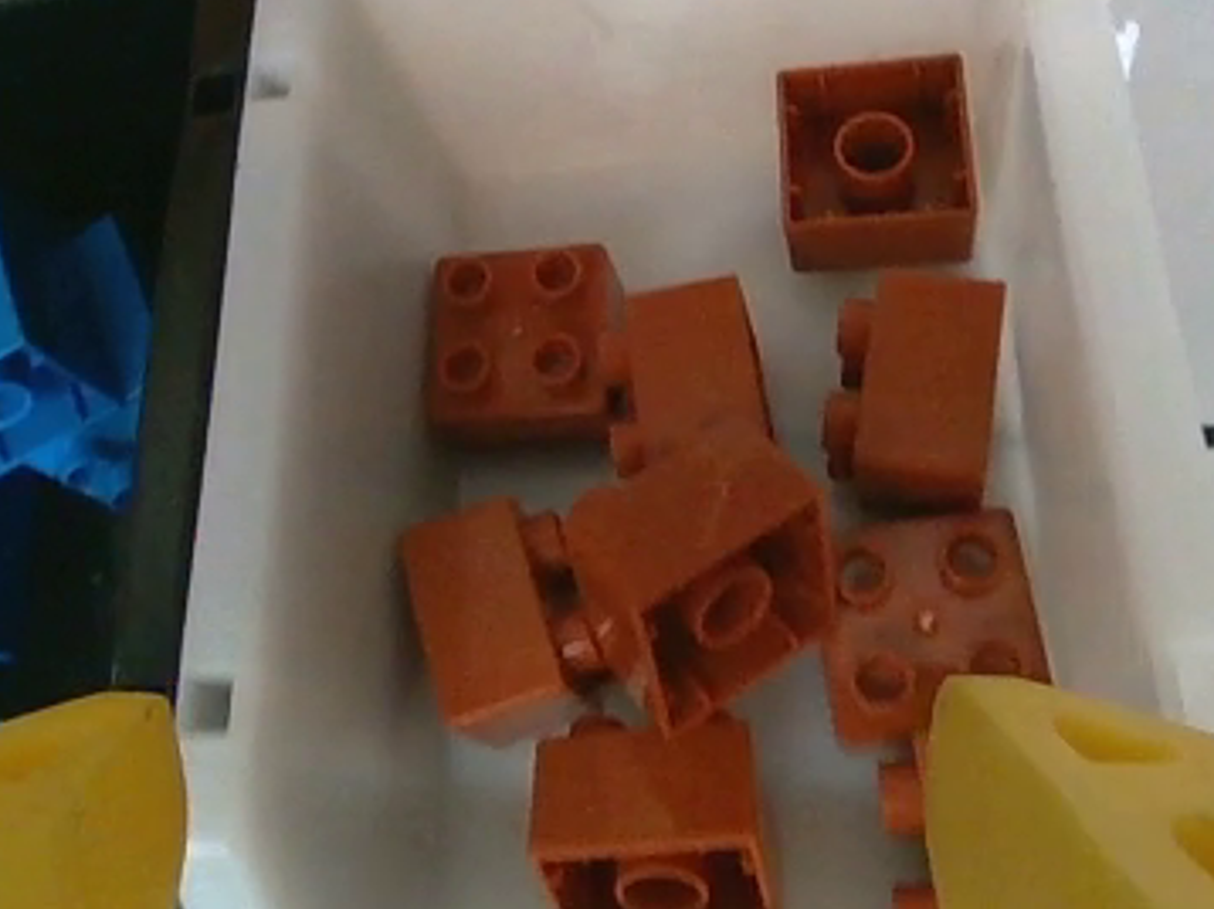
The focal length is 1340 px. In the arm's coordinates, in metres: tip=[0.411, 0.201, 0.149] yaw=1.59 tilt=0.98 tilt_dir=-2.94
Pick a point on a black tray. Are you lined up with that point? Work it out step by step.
Black tray: pixel (164, 452)
Going straight down, the gripper lands at: (747, 866)
Gap right in the picture ≈ -0.067 m
Gap up in the picture ≈ 0.049 m
Picture right, in the arm's axes = (cos(yaw), sin(yaw)) = (cos(1.59), sin(1.59)) = (-0.019, 1.000)
Picture up, in the arm's axes = (-sin(yaw), cos(yaw)) = (-1.000, -0.019)
Move = gap right · picture right + gap up · picture up = -0.067 · (-0.019, 1.000) + 0.049 · (-1.000, -0.019) = (-0.048, -0.068) m
Target = tip + move = (0.411, 0.201) + (-0.048, -0.068) = (0.363, 0.133) m
Length of the move = √((-0.048)² + (-0.068)²) = 0.083 m
Lined up (within 0.02 m)? 0.083 ≥ 0.02, so no
